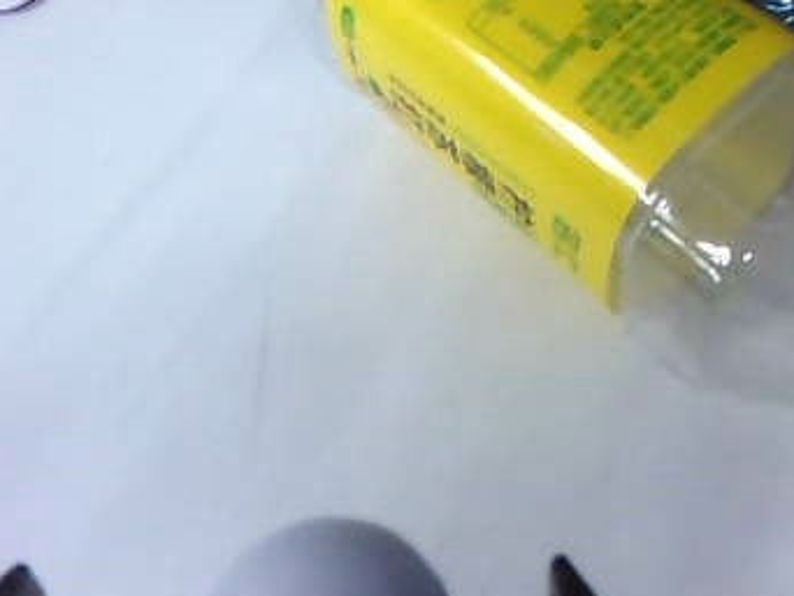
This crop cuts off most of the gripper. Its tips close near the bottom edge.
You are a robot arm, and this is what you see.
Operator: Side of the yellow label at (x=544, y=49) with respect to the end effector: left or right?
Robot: Right.
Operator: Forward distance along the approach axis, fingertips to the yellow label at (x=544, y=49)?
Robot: 11.6 cm.
